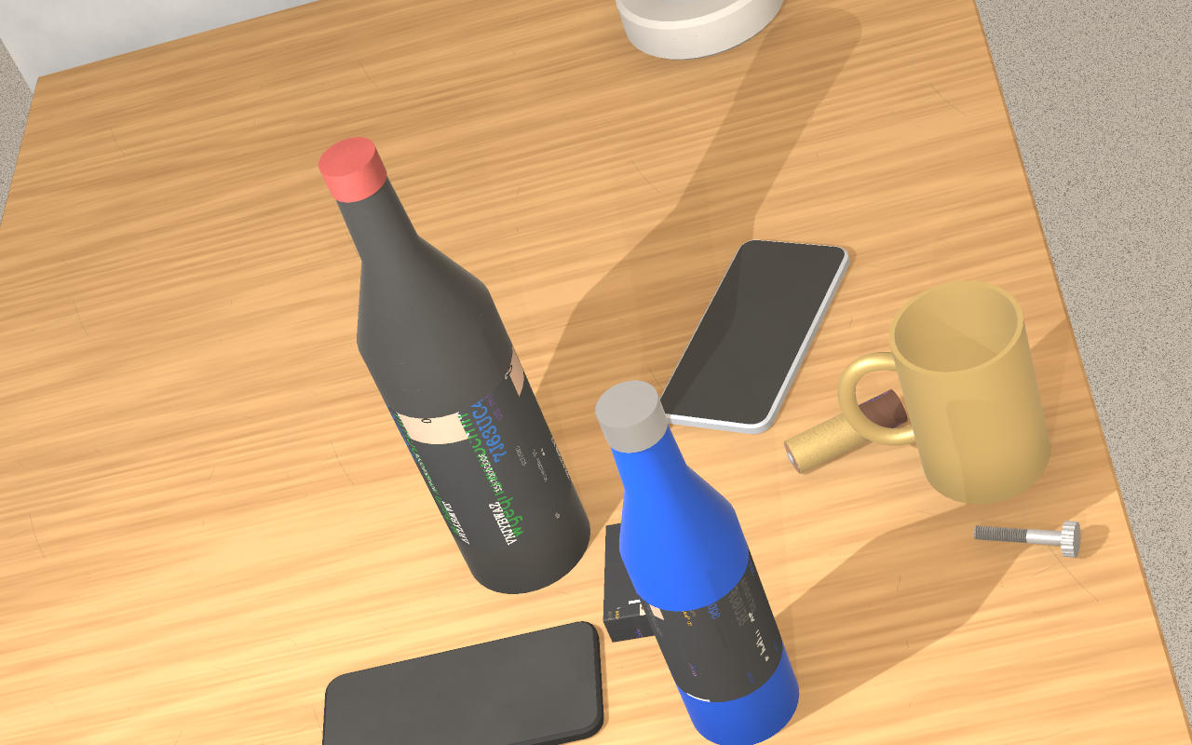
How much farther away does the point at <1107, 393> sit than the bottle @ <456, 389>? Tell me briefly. 112cm more distance.
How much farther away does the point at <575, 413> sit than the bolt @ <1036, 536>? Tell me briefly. 19cm more distance.
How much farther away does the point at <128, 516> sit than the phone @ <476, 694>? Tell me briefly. 20cm more distance.
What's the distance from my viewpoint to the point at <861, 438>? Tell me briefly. Around 124cm.
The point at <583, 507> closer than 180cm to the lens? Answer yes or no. Yes.
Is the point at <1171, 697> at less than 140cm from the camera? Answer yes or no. Yes.
